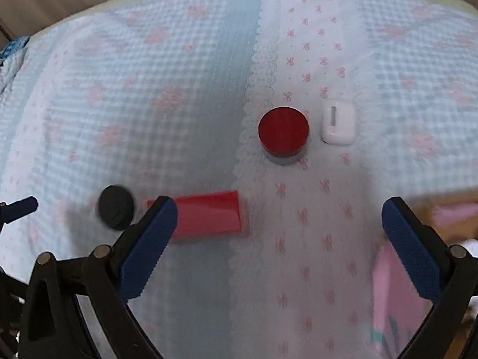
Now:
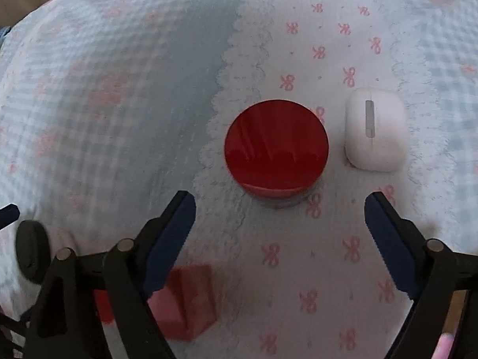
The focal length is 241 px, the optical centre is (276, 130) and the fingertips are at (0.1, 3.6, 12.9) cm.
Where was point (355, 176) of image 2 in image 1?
[326, 147]
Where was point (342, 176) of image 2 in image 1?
[319, 147]
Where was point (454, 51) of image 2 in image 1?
[400, 70]
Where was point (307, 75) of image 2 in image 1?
[299, 92]
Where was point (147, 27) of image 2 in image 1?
[189, 55]
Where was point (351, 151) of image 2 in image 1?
[323, 134]
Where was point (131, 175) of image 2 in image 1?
[194, 152]
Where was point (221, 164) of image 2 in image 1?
[252, 142]
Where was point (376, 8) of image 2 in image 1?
[346, 44]
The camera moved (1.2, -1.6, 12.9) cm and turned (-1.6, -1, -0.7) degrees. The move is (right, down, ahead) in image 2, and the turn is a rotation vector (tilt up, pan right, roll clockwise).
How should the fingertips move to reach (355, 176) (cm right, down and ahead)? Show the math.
Match in image 1: (326, 147)
Lens distortion: small
With the camera's turn undone = (326, 147) rotated by (1.6, 1, 0.7) degrees = (330, 141)
Parallax in y = 141 - 176 = -35 px
Pixels from centre = 141 - 130 = 11 px
Depth = (focal length * move down - pixels from centre * move ahead) / parallax = (241 * (-1.6) - 11 * 12.9) / (-35) = (-385.6 - 141.9) / (-35) = -527.5 / (-35) = 15.1 cm
Right of the camera: about 5.2 cm
Down from the camera: about 3.0 cm
From the fingertips = (right, down, depth) - fingertips = (5.2, 3.0, 15.1) - (0.1, 3.6, 12.9) = (5.1, -0.6, 2.2) cm
Between the fingers? no
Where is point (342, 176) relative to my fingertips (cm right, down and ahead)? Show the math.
Match in image 1: (319, 147)
Lens distortion: small
With the camera's turn undone = (319, 147) rotated by (1.6, 1, 0.7) degrees = (323, 141)
Parallax in y = 141 - 176 = -35 px
Pixels from centre = 141 - 130 = 11 px
Depth = (focal length * move down - pixels from centre * move ahead) / parallax = (241 * (-1.6) - 11 * 12.9) / (-35) = (-385.6 - 141.9) / (-35) = -527.5 / (-35) = 15.1 cm
Right of the camera: about 4.3 cm
Down from the camera: about 2.9 cm
From the fingertips = (right, down, depth) - fingertips = (4.3, 2.9, 15.1) - (0.1, 3.6, 12.9) = (4.2, -0.7, 2.2) cm
Between the fingers? no
